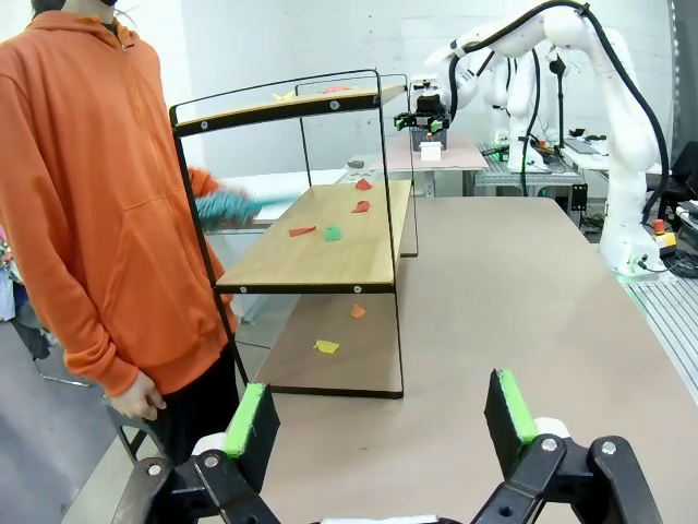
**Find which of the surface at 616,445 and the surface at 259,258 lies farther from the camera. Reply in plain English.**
The surface at 259,258.

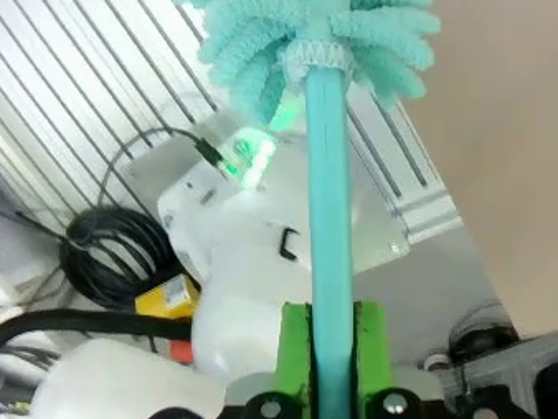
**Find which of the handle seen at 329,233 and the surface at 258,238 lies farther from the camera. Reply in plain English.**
The surface at 258,238.

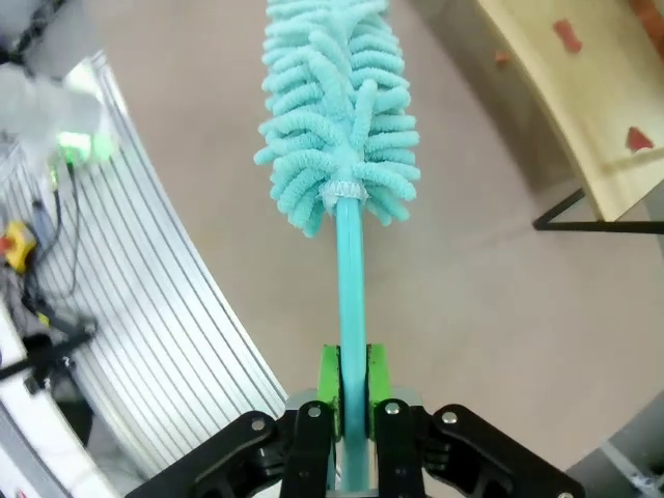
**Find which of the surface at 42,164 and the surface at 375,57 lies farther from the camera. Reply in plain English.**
The surface at 42,164.

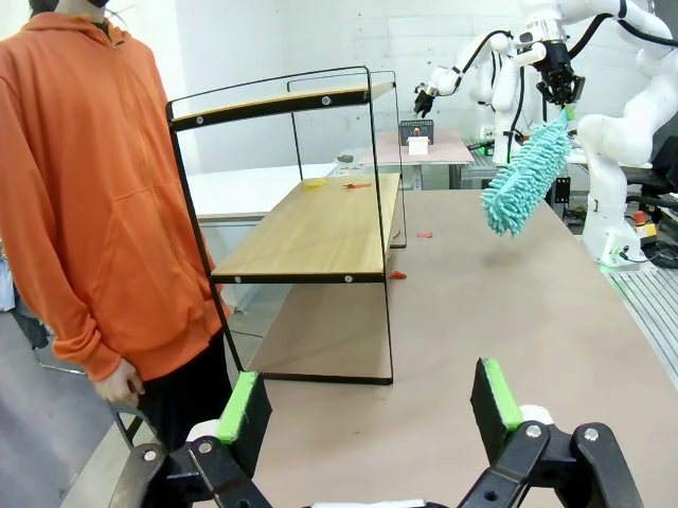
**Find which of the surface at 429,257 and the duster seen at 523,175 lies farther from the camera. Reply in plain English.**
The surface at 429,257.

